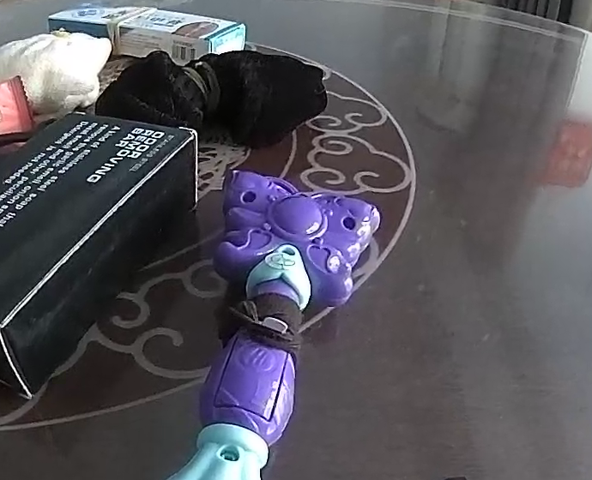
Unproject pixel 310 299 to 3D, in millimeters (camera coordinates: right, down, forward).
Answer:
(4, 18, 164)

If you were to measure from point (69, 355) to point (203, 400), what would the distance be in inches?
2.02

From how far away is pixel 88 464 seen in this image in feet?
0.392

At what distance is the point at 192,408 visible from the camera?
13.6 cm

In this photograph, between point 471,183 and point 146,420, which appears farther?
point 471,183

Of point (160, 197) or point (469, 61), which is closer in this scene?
point (160, 197)

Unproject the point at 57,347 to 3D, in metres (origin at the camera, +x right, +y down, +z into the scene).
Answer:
(-0.067, 0.029, 0.135)

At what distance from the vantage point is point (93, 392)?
137 millimetres

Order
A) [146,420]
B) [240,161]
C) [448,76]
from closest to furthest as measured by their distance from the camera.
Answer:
[146,420], [240,161], [448,76]

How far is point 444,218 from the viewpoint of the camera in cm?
21.3

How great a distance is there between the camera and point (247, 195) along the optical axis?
17.6cm

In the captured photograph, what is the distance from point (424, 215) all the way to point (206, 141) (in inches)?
4.16

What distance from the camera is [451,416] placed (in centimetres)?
14.2

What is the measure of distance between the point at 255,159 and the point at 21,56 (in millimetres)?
135

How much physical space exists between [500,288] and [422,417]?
0.221ft

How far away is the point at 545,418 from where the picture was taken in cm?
14.3

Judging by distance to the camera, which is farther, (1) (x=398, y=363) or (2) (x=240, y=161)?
(2) (x=240, y=161)

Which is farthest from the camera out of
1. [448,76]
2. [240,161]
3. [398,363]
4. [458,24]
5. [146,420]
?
[458,24]

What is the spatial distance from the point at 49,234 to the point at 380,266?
111mm

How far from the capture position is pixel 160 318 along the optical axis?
16.0 centimetres

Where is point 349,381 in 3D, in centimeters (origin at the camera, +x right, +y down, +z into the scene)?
(1.6, 4.0, 14.8)

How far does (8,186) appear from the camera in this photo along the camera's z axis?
0.500 ft

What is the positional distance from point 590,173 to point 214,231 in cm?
21.4
